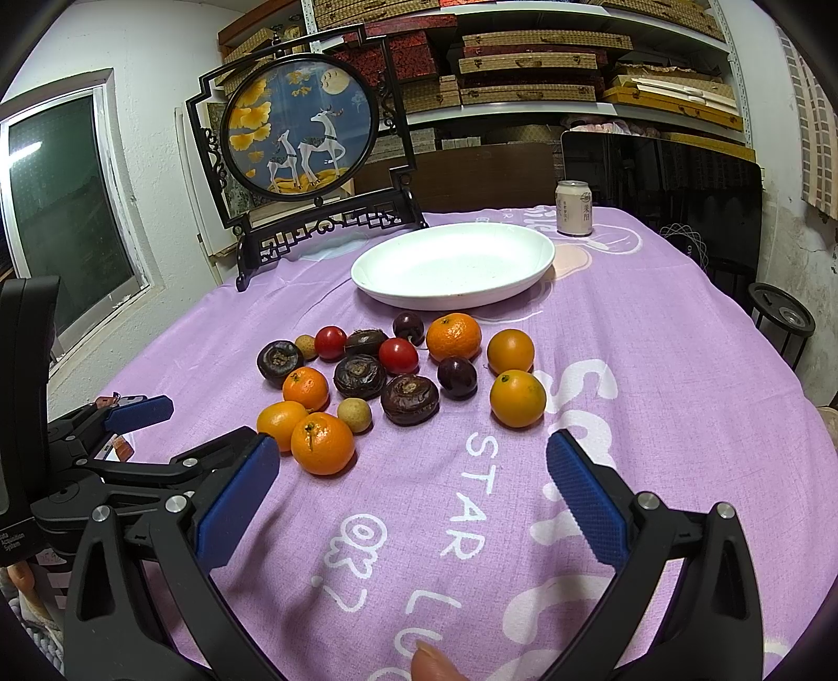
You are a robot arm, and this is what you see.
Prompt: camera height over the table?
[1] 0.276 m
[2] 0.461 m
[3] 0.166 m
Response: 3

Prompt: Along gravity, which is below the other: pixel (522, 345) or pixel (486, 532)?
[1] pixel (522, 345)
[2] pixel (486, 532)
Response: 2

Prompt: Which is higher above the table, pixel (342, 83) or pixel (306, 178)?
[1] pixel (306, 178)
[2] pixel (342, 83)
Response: 2

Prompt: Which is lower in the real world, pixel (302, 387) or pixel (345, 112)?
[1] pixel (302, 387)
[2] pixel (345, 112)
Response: 1

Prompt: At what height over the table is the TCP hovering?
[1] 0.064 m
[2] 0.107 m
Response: 1

